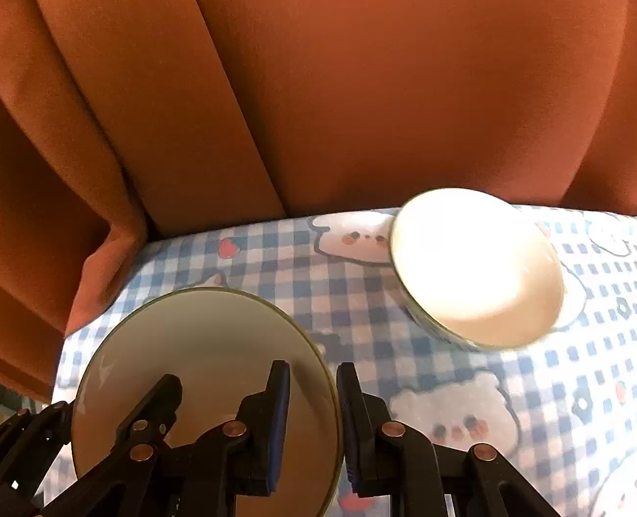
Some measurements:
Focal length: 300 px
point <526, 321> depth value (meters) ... 0.162
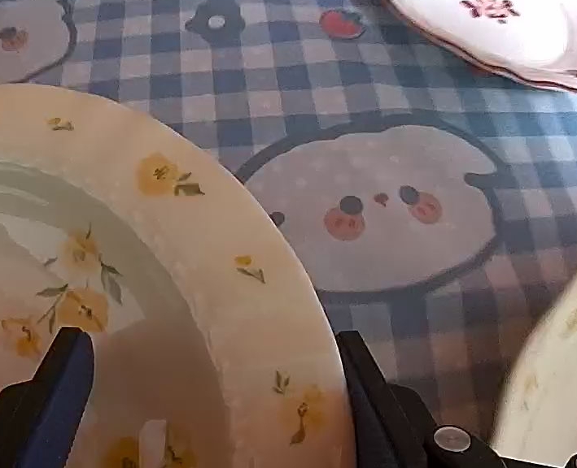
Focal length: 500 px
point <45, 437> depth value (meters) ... 0.075
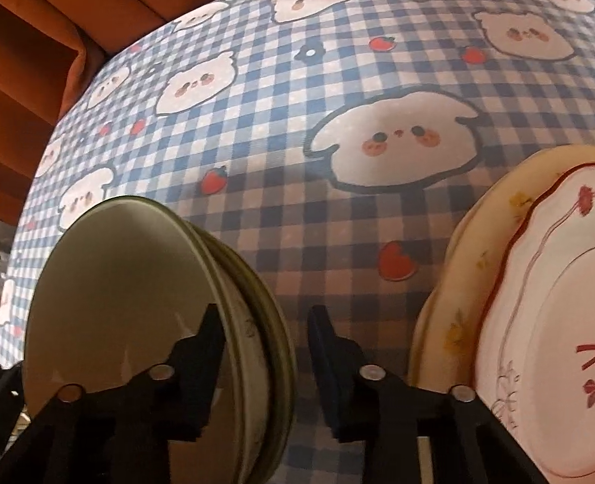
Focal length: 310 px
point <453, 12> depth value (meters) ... 0.203
